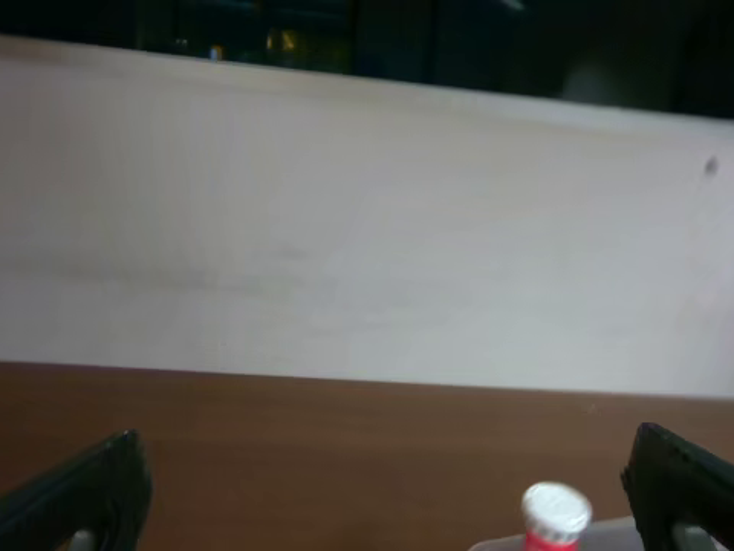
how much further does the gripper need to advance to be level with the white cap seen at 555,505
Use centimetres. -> 12
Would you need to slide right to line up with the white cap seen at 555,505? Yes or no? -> yes
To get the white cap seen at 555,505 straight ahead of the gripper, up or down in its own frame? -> down
